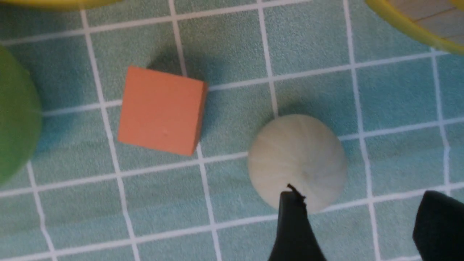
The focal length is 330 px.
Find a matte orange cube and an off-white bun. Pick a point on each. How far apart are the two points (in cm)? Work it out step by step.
Matte orange cube: at (165, 96), depth: about 15.3 cm
Off-white bun: at (297, 158), depth: about 16.1 cm
Offset across the image: about 7.0 cm
Depth offset = 16.1 - 15.3 = 0.8 cm
Distance = sqrt(offset across the image^2 + depth offset^2) = sqrt(7.0^2 + 0.8^2) = 7.0 cm
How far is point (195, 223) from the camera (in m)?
0.195
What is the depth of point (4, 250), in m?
0.191
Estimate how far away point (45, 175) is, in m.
0.188
